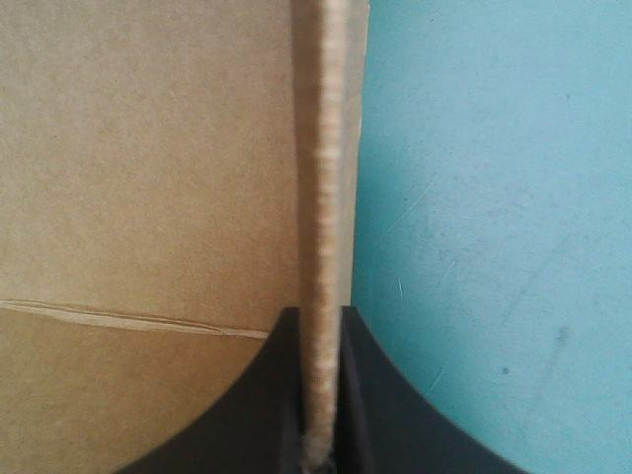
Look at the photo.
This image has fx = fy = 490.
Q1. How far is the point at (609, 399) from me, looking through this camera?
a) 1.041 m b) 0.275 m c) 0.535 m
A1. b) 0.275 m

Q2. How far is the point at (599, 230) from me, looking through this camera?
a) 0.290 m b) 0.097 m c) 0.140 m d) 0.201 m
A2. a) 0.290 m

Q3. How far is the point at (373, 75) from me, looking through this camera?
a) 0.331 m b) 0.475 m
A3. a) 0.331 m

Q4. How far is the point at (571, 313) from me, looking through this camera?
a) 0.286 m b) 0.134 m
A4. a) 0.286 m

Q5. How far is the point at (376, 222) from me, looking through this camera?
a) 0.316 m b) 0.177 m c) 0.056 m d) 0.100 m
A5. a) 0.316 m

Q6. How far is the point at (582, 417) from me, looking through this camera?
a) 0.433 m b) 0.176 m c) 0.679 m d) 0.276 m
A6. d) 0.276 m

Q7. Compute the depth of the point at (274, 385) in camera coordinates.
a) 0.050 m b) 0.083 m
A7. b) 0.083 m

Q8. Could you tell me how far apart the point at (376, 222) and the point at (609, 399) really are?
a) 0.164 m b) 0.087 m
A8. a) 0.164 m

